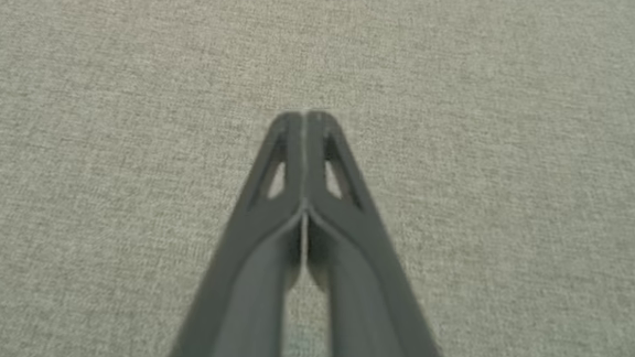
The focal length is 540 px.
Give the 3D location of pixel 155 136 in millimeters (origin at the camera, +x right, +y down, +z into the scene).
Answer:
(-55, -15, 183)

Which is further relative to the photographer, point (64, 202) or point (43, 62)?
point (43, 62)

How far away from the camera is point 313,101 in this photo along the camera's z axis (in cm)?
20.3

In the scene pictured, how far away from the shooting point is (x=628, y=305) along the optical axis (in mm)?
176

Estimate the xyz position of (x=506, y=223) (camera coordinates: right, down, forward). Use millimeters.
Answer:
(63, 14, 185)

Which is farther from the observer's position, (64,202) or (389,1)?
(389,1)

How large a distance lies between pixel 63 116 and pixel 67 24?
0.167ft

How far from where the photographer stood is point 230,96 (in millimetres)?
199

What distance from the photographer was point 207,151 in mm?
183

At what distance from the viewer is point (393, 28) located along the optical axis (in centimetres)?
23.6

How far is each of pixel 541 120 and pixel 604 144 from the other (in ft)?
0.081

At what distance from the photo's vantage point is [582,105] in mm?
224

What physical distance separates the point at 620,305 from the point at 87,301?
0.159 meters

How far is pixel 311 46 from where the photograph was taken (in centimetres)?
22.1

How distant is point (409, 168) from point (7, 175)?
134 millimetres

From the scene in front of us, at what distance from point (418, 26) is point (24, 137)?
16.8cm

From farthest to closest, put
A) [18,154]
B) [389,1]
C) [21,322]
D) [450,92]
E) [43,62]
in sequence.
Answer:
[389,1] → [450,92] → [43,62] → [18,154] → [21,322]

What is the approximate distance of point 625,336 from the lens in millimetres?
171

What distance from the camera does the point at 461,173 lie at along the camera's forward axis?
194 mm

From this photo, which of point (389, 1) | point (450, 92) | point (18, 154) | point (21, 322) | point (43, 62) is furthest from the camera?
point (389, 1)

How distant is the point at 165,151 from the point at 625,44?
219mm

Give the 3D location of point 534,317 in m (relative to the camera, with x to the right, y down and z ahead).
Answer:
(0.065, 0.041, 0.169)

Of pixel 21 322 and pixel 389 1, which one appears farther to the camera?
pixel 389 1
